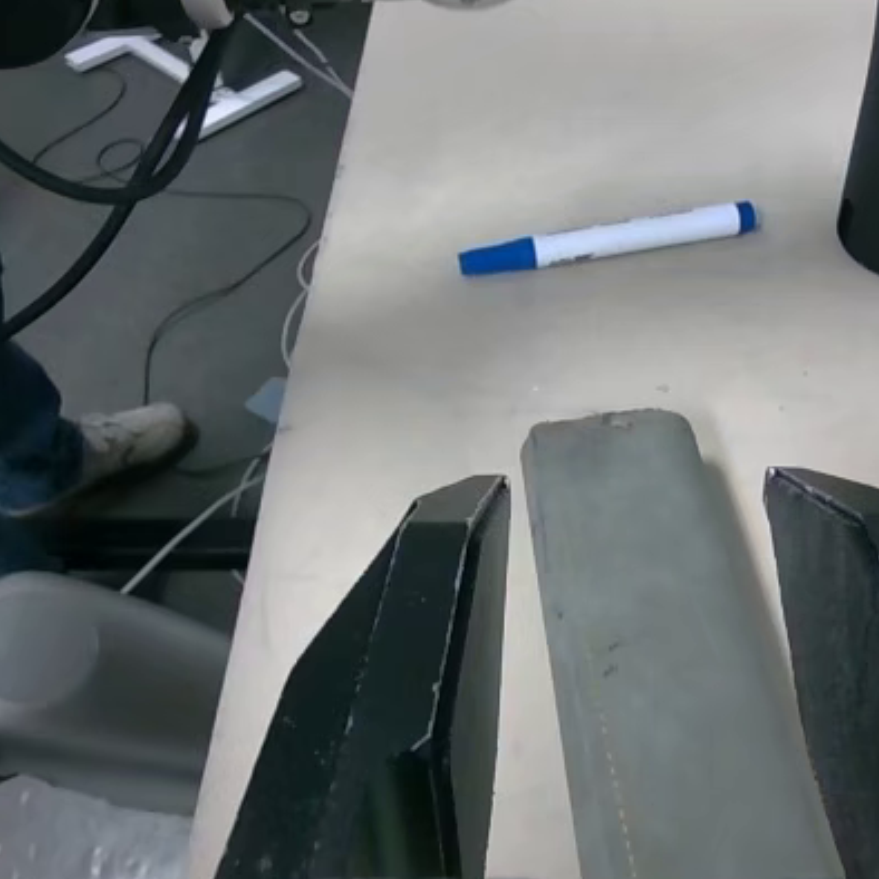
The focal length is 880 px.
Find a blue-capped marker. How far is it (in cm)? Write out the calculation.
Pixel: (717, 221)
Opposite edges: (459, 264), (754, 216)
Size in the image = √((754 - 459)² + (264 - 216)²) = 299 px
Actual size ≈ 12.0 cm
Depth = focal length · actual size / size in the image = 880 · 12.0 / 299 = 35.3 cm
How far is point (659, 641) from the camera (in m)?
0.238
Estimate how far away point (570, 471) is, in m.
0.274
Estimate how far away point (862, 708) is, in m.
0.074
